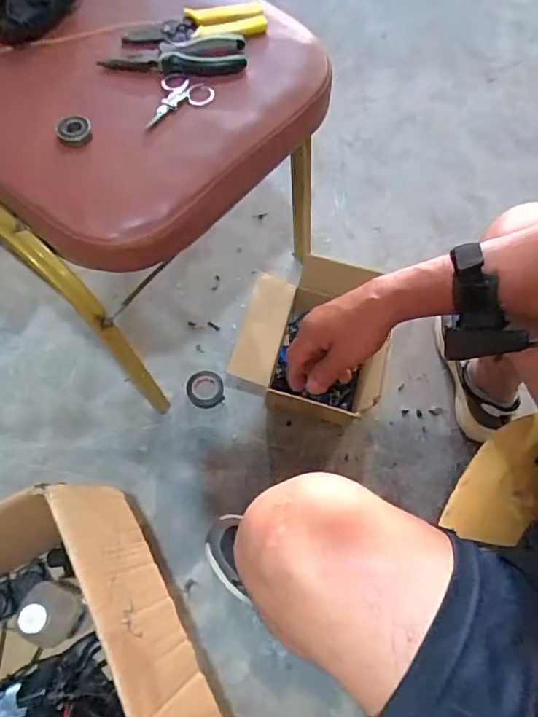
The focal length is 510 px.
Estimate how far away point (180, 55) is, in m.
0.536
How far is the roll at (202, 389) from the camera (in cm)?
87.1
